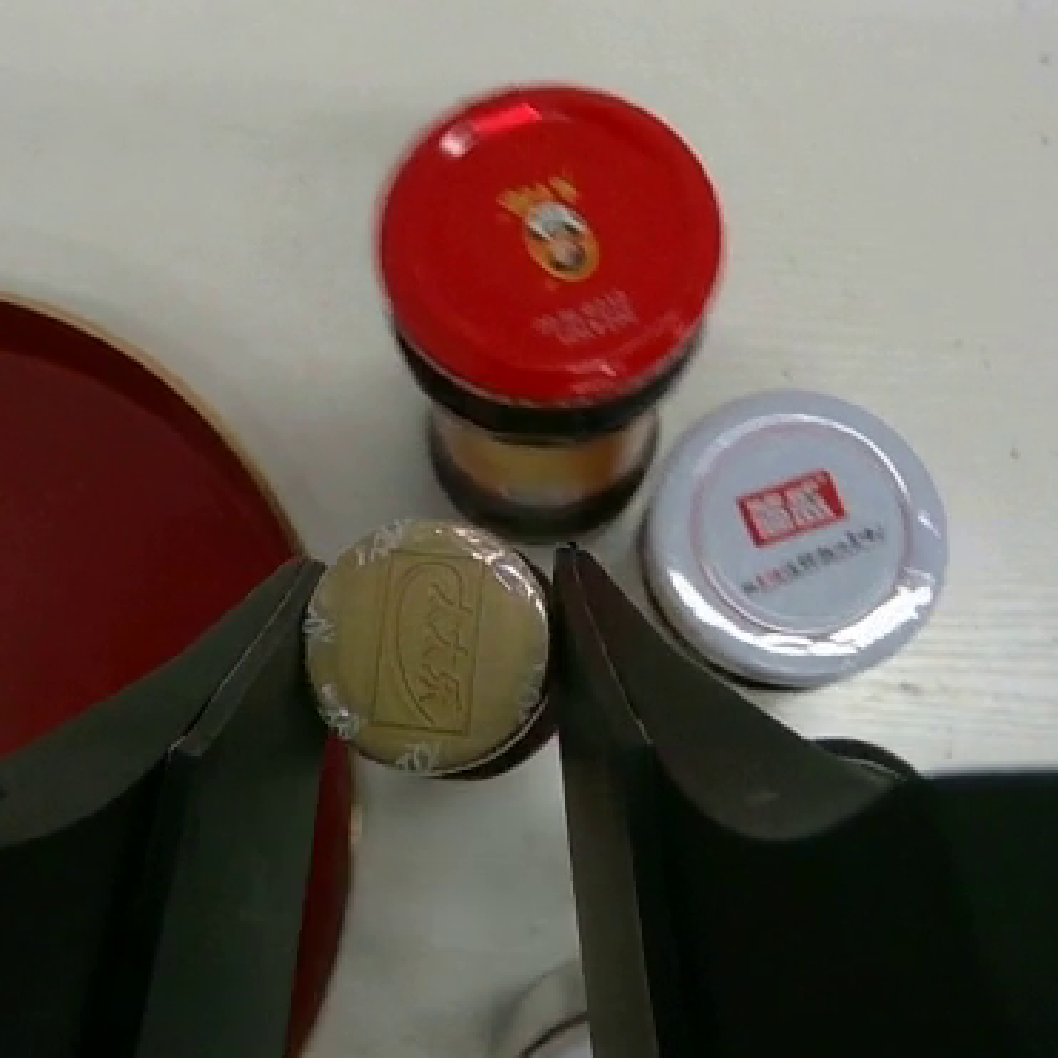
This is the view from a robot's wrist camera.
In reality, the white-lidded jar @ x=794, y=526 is 2.5 inches wide.
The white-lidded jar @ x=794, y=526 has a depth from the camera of 9.2 inches.
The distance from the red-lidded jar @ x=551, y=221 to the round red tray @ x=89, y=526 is 7.4 inches.
